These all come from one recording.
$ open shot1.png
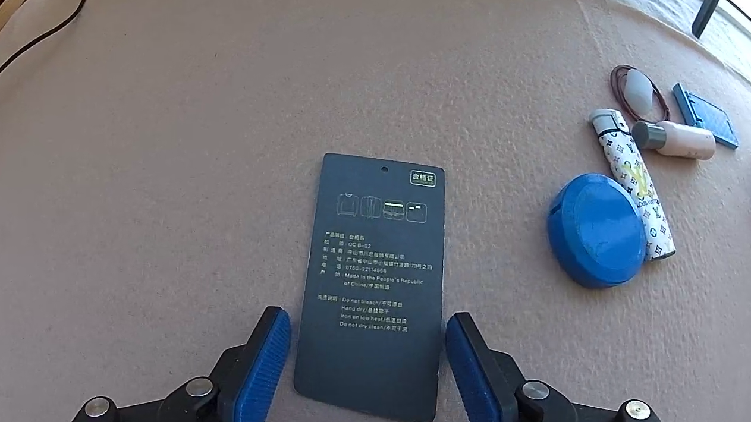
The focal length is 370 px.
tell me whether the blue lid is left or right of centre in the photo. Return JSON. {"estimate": "right"}
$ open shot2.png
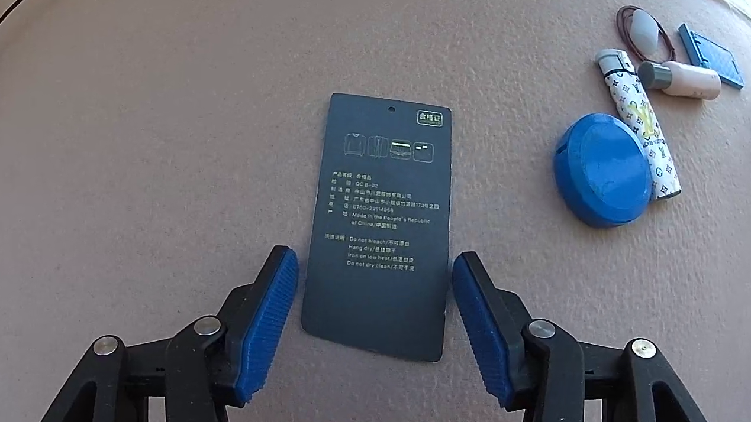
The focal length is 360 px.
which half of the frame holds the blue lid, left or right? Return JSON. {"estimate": "right"}
